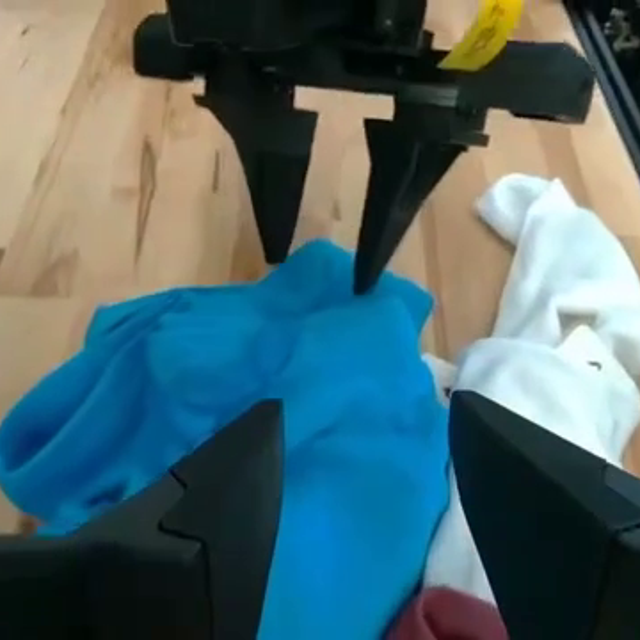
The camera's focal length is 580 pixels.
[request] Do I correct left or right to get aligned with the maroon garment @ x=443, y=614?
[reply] Right
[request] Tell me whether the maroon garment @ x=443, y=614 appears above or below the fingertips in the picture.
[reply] Below
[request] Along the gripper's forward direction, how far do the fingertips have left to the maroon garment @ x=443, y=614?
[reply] 4.4 centimetres
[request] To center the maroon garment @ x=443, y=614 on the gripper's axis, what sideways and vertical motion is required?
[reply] Right: 3.2 centimetres and down: 9.4 centimetres
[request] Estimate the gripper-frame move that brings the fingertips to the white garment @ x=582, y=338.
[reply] Right: 10.5 centimetres, down: 3.4 centimetres and forward: 13.3 centimetres
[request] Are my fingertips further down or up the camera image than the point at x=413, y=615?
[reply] Up
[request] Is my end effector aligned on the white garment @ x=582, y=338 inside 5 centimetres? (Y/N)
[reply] N
